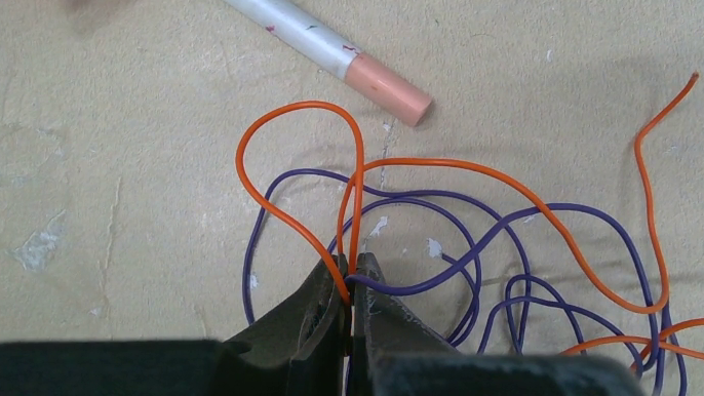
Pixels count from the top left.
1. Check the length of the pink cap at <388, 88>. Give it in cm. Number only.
3.1
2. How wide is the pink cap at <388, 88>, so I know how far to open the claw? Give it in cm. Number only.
1.3
